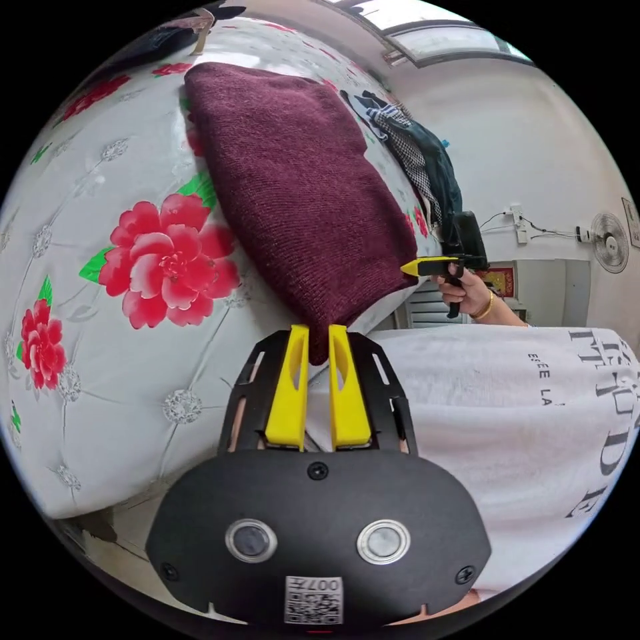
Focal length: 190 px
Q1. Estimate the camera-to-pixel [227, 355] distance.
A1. 6.4 inches

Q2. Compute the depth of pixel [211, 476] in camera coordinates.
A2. 1.6 inches

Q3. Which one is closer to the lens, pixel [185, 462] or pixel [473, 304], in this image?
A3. pixel [185, 462]

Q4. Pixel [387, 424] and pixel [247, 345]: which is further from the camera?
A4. pixel [247, 345]

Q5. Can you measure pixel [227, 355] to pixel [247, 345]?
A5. 0.9 inches

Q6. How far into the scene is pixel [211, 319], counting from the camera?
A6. 6.1 inches

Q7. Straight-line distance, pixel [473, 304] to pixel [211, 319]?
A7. 16.7 inches

